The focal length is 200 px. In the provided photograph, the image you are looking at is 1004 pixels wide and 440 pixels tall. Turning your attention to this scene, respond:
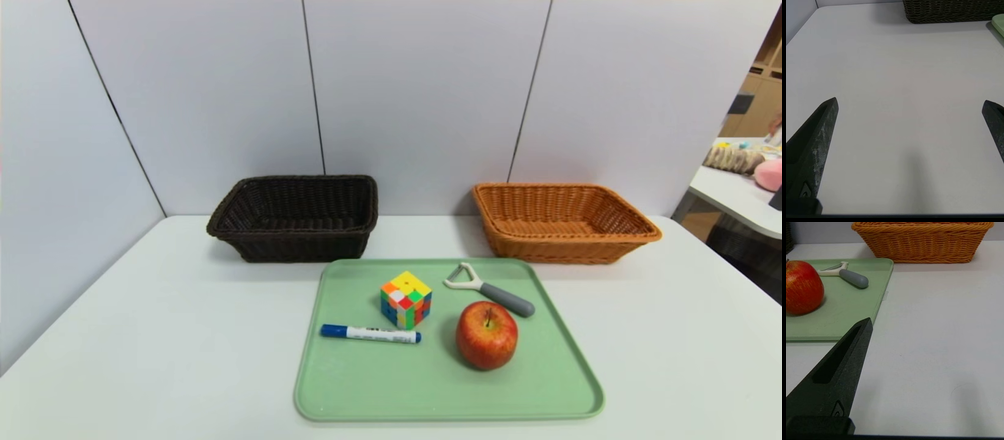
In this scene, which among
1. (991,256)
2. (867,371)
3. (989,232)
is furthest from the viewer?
(989,232)

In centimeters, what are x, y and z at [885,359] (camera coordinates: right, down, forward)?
(-1.1, 3.6, 24.6)

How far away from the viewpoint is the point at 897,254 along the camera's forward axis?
448 millimetres

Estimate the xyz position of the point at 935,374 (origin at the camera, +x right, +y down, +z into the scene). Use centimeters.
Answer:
(4.6, 4.9, 21.9)

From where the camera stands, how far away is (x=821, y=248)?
58.1 cm

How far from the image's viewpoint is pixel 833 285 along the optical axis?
0.41m

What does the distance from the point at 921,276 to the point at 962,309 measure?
137 mm

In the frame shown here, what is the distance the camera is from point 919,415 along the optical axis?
187 mm

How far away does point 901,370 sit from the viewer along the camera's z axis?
23.1 centimetres

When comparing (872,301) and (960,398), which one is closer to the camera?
(960,398)

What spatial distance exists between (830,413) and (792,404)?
1.2 cm

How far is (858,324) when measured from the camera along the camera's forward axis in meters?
0.11

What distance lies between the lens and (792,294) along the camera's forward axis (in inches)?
11.98

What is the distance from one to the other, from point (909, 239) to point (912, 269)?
0.06 m

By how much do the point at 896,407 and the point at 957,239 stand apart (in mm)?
344

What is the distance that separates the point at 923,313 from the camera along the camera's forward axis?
12.07 inches

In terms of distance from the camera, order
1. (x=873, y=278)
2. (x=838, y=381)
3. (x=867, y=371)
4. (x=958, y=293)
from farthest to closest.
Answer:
(x=873, y=278)
(x=958, y=293)
(x=867, y=371)
(x=838, y=381)

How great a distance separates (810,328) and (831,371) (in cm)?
24.3

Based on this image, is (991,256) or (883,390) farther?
(991,256)

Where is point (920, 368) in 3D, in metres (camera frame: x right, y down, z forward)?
(0.030, 0.044, 0.228)

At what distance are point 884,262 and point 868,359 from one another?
0.28m

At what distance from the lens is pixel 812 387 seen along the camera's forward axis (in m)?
0.07

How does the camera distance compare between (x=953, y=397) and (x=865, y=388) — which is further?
(x=865, y=388)
